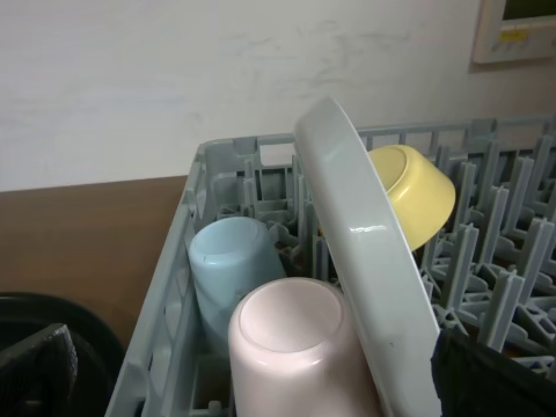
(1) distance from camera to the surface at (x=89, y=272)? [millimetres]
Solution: 402 millimetres
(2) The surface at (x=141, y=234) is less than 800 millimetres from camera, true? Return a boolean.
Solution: True
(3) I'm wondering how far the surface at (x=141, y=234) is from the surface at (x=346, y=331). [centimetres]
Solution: 37 centimetres
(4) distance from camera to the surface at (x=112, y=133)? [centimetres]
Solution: 58 centimetres
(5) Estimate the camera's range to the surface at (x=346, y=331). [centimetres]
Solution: 15 centimetres
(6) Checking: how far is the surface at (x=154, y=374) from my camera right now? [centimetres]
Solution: 18 centimetres
